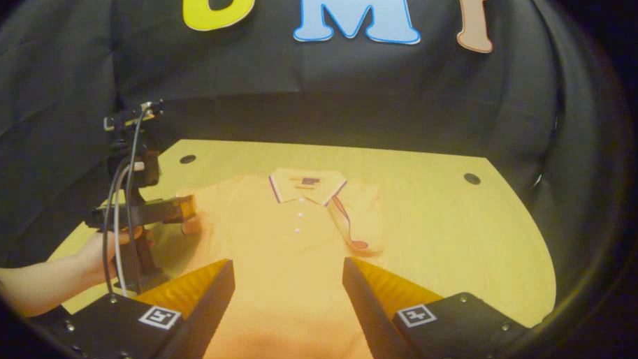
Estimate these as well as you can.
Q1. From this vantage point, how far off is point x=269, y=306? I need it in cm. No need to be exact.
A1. About 26 cm

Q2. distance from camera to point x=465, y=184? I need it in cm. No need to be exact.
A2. About 51 cm

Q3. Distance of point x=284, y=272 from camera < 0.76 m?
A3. Yes

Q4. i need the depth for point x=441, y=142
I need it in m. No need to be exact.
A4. About 0.64 m

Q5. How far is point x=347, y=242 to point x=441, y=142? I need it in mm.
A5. About 518 mm

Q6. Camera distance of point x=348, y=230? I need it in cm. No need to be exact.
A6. About 36 cm

